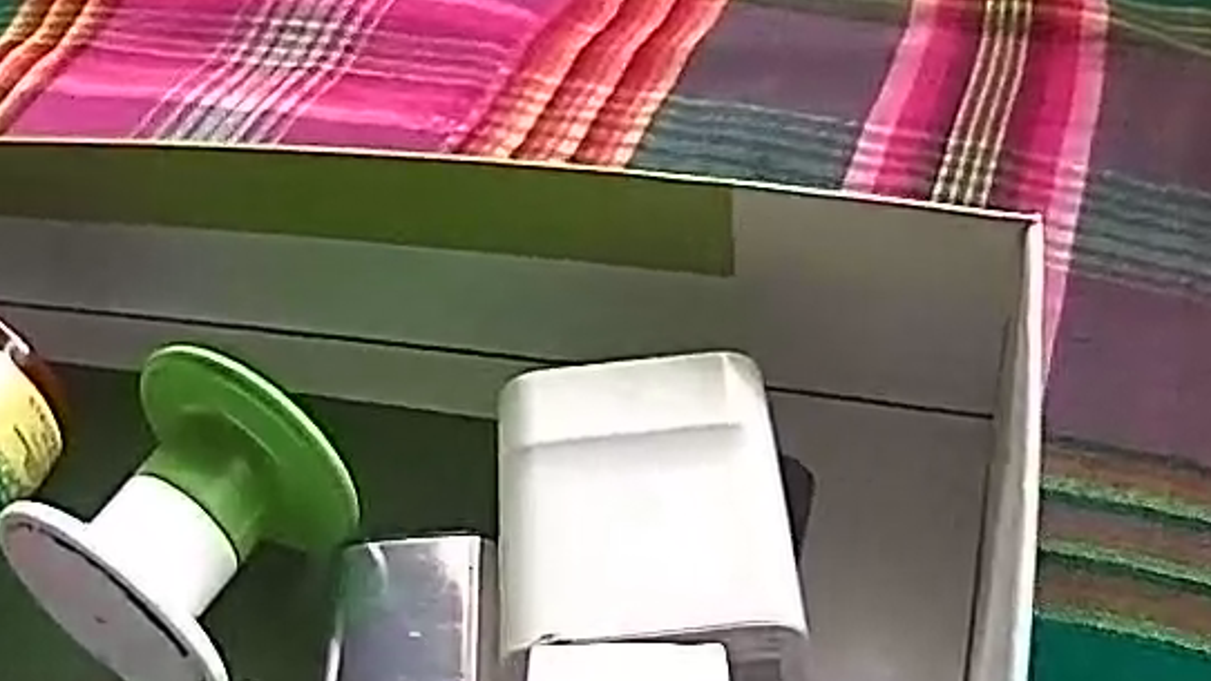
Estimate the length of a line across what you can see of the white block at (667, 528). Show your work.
Physical size ≈ 3.2 cm
Opposite edges: (496, 525), (791, 531)
Size in pixels = √((791 − 496)² + (531 − 525)²) = 295 px
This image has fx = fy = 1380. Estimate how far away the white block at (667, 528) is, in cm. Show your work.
Distance from the camera = focal length × physical size / size in pixels = 1380 × 3.2 / 295 = 15.0 cm
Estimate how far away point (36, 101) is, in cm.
26.4
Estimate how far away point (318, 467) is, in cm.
15.7
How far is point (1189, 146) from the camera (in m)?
0.224
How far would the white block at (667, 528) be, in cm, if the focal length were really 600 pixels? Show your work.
Distance from the camera = focal length × physical size / size in pixels = 600 × 3.2 / 295 = 6.5 cm
